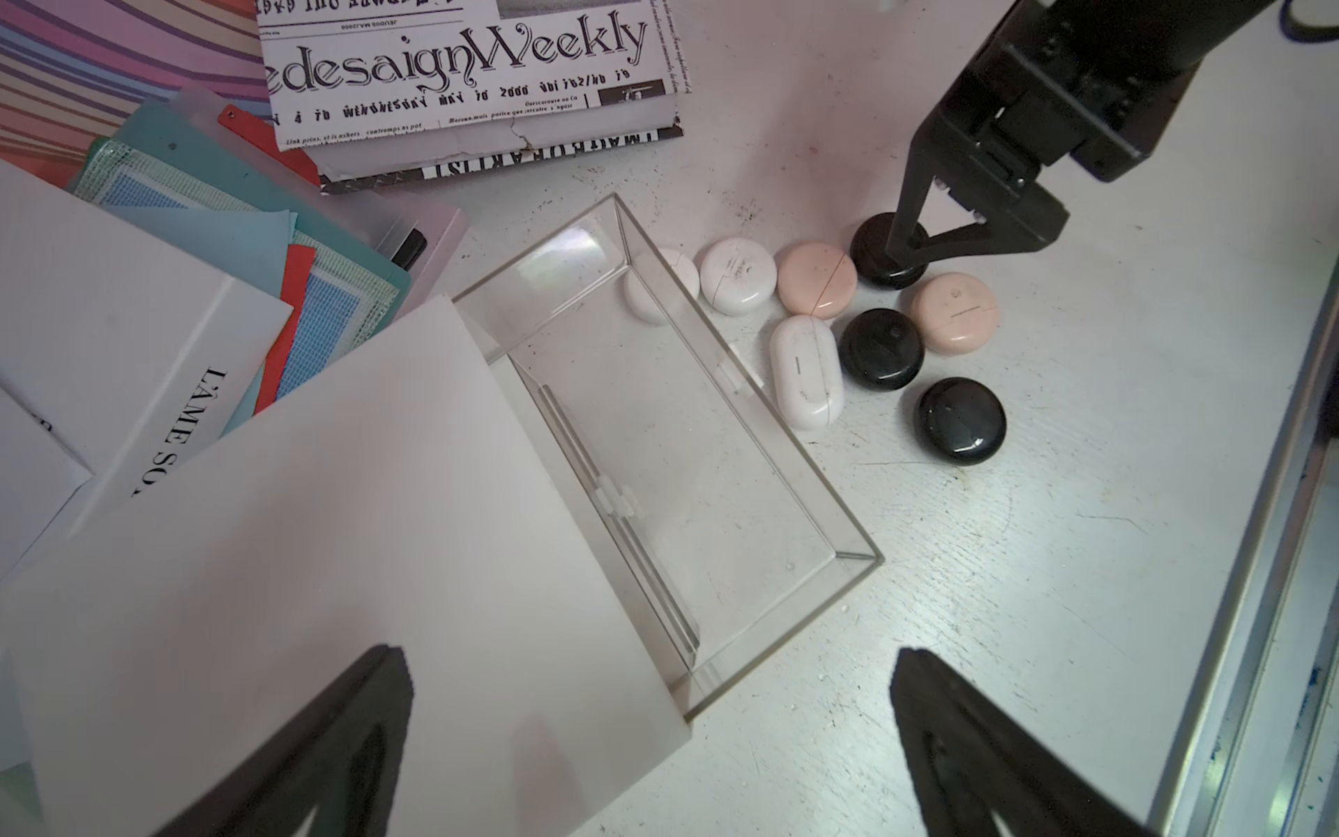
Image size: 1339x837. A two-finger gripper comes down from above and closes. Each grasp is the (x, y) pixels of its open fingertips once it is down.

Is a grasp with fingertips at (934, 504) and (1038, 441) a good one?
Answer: No

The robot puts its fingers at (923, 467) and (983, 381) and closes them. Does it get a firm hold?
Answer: No

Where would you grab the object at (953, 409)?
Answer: [[900, 442], [1012, 417]]

